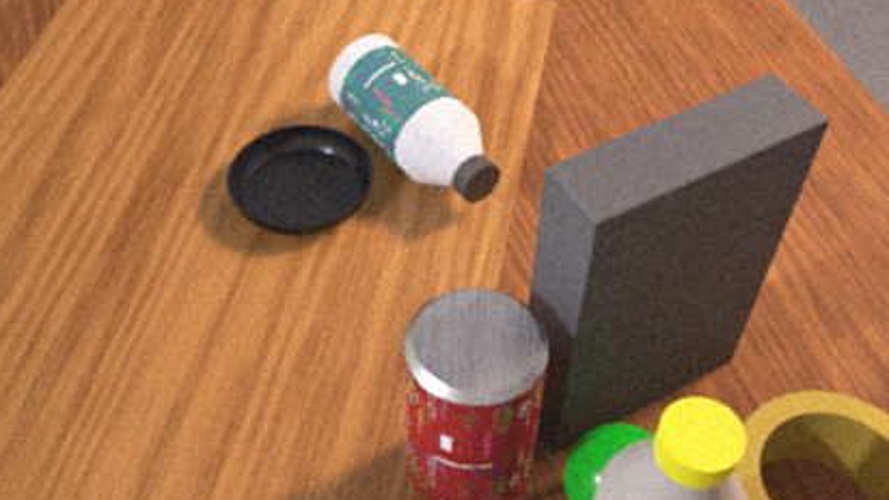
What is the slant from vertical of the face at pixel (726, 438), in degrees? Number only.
90

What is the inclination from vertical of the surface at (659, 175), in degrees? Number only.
90

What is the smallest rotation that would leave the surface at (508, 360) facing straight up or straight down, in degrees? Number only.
0

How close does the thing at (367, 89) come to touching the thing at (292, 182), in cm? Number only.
1

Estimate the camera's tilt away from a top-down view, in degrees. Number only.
41

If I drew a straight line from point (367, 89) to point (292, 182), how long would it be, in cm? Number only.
8

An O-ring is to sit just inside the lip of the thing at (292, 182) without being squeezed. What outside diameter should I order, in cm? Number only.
9

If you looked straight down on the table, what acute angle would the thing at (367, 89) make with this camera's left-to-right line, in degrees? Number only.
54

